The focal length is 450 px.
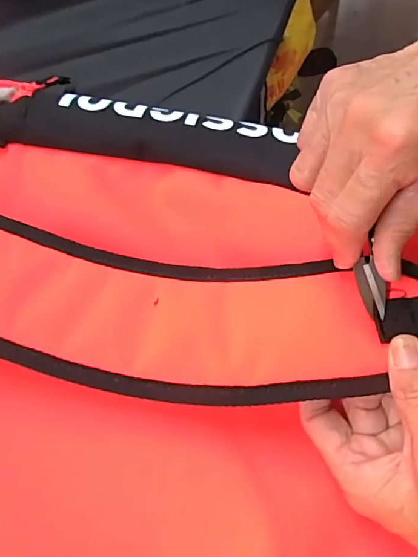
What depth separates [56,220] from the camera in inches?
12.91

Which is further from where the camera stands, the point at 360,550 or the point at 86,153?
the point at 86,153

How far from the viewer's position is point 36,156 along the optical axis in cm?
35.1

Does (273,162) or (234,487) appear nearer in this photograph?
(234,487)

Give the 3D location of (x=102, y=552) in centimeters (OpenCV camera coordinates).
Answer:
(-5.5, 14.1, 25.2)

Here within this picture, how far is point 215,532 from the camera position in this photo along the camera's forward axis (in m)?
0.252

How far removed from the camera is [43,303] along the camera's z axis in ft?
0.882

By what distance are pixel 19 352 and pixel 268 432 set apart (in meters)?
0.150

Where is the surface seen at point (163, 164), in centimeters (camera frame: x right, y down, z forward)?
(-3.5, -8.8, 33.8)

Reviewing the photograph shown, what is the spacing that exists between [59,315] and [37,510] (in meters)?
0.103

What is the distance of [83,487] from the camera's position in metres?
0.262

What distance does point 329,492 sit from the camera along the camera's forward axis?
0.851ft

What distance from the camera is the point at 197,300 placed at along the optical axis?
0.887ft

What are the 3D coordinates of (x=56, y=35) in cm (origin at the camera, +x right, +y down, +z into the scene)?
(-15.4, -24.6, 43.0)

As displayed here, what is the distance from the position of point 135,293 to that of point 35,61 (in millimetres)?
290

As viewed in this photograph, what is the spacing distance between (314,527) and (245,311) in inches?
4.67

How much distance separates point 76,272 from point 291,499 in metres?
0.178

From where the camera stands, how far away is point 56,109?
34.7 cm

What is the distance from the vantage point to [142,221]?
327 mm

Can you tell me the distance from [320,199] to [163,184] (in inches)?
5.82

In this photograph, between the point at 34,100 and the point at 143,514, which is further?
the point at 34,100
